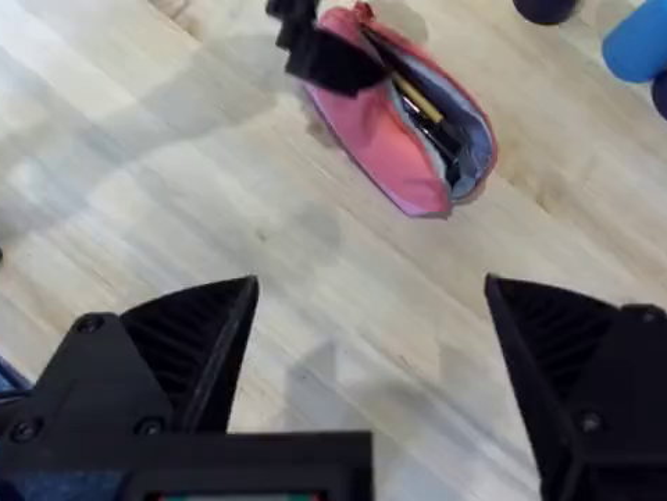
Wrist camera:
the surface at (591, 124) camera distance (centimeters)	54.8
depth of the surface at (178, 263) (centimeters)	51.4
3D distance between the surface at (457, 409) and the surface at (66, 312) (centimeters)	39.0
